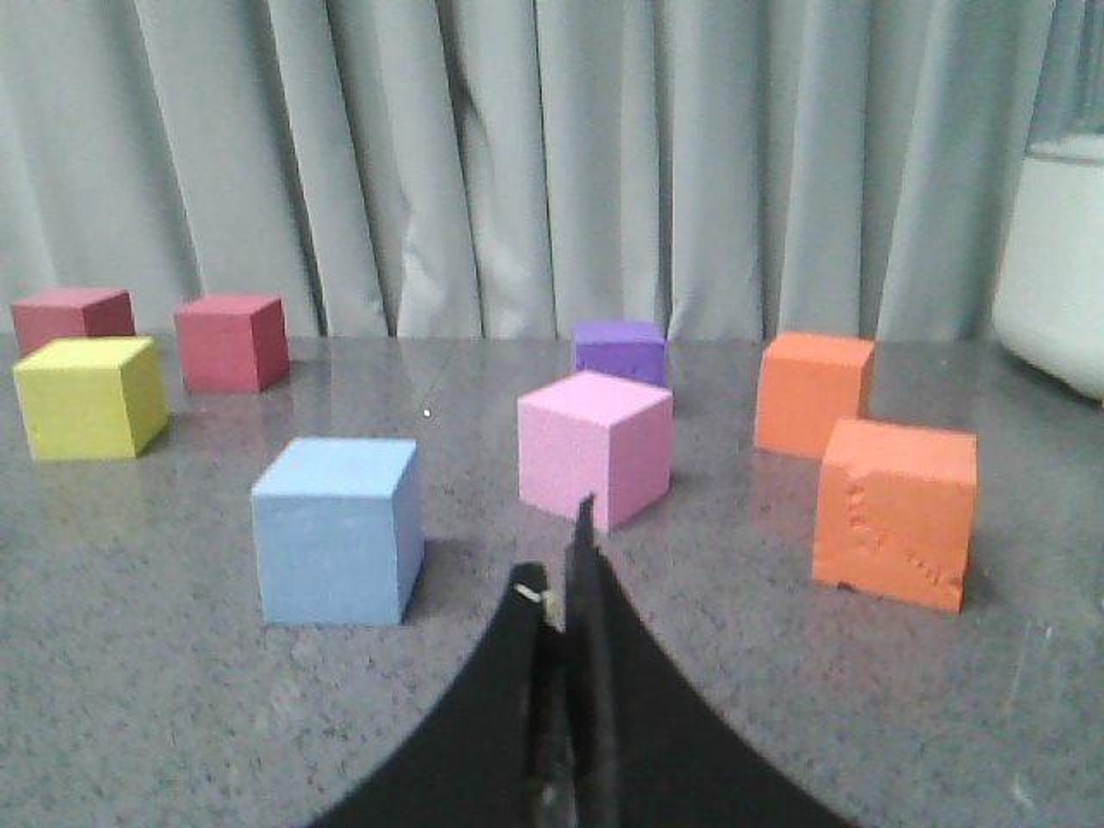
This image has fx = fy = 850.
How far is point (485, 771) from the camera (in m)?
0.068
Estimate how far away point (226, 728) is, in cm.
30.5
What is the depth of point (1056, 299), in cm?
60.4
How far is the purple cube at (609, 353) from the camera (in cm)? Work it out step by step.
Real size ≈ 6.0 cm
Edges: (575, 353), (664, 353)
Apparent size = 664 - 575 = 89 px
Depth = focal length * real size / apparent size = 850 * 6.0 / 89 = 57.3 cm
